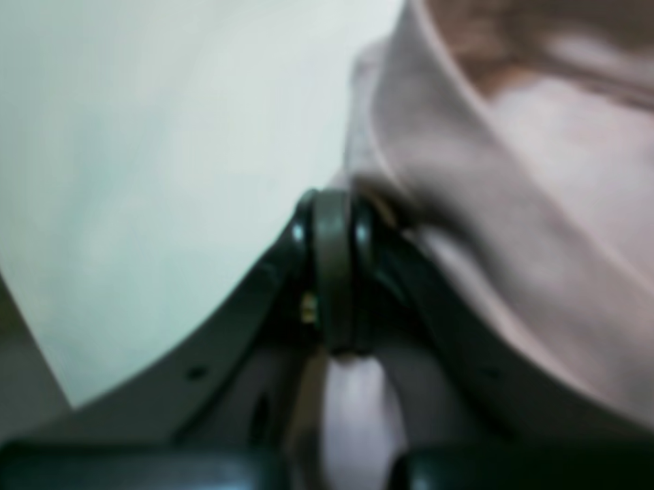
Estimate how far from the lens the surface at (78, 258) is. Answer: 19.4cm
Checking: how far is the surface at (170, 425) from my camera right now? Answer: 4.8cm
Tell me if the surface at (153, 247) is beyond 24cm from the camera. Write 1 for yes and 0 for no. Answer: 0
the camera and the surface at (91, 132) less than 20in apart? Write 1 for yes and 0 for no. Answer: 1
